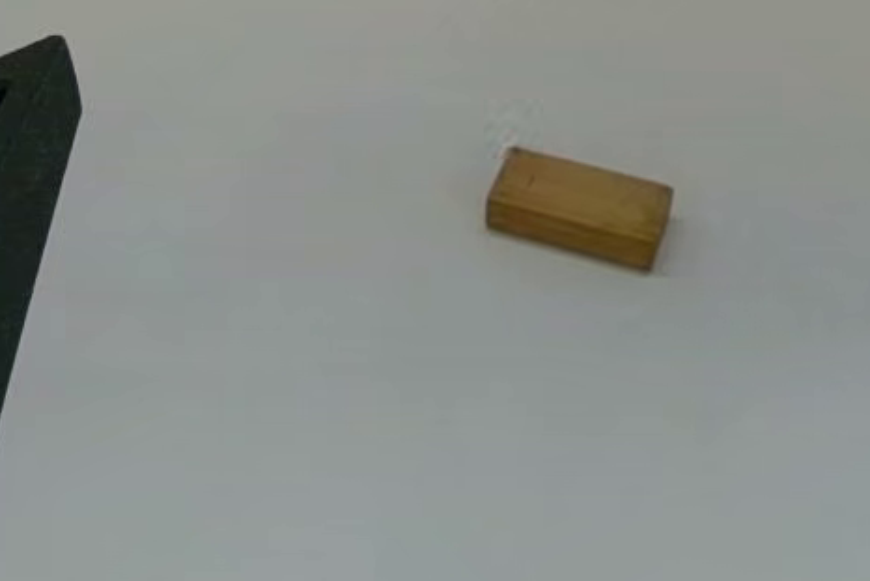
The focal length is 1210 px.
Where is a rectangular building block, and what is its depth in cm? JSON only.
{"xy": [568, 204], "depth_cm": 37.3}
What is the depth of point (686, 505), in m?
0.313
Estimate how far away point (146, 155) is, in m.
0.417
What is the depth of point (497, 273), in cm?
37.4
